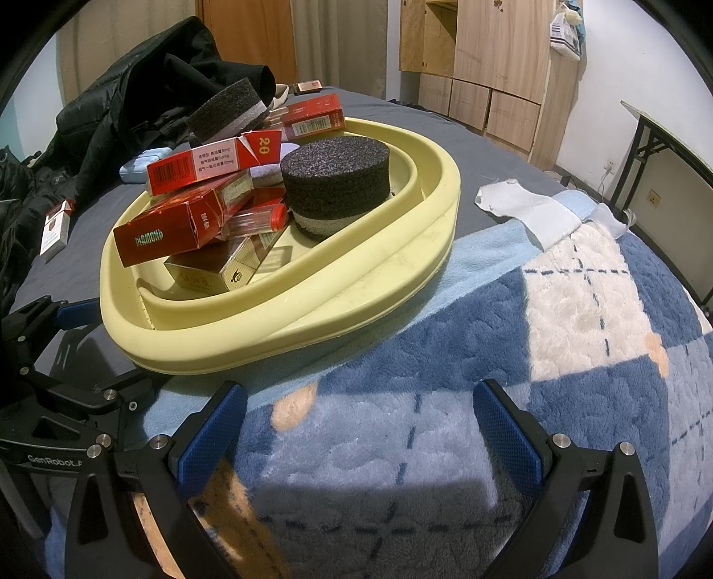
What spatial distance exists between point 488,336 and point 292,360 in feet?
0.295

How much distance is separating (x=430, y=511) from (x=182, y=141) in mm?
591

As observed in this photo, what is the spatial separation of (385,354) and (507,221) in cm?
12.5

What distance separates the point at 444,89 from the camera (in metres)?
1.380

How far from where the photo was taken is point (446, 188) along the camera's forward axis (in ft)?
0.464

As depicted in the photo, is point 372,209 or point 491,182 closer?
point 372,209

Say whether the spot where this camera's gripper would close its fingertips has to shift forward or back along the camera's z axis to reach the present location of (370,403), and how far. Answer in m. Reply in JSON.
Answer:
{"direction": "back", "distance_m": 0.025}

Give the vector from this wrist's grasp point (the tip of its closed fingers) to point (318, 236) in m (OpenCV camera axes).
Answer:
(-0.027, -0.079, 0.039)

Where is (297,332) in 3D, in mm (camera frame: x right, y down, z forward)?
(-22, 10, 95)

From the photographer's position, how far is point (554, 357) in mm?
106

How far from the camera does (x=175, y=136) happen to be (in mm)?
351

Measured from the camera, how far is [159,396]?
0.344ft

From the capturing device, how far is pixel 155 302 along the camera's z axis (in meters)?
0.111

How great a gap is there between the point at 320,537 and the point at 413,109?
488 mm

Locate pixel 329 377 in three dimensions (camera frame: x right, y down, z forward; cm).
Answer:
(-1.3, 3.1, 11.2)

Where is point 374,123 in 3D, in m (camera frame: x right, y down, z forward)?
(0.014, -0.164, 0.212)

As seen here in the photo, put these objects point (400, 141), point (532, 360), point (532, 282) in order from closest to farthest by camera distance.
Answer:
1. point (532, 360)
2. point (532, 282)
3. point (400, 141)

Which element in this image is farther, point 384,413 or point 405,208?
point 405,208

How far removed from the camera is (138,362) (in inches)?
3.60

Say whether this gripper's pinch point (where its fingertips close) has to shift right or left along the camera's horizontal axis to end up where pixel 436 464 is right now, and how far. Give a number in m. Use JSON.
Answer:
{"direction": "right", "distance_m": 0.027}

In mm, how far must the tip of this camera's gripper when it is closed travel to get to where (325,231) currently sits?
88

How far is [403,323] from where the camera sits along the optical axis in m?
0.125

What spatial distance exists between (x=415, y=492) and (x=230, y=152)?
0.648ft

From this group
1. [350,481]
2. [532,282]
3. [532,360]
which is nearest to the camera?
[350,481]

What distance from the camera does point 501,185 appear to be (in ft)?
0.643

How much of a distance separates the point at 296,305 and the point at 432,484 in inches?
3.30

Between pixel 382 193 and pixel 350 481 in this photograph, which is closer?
pixel 350 481
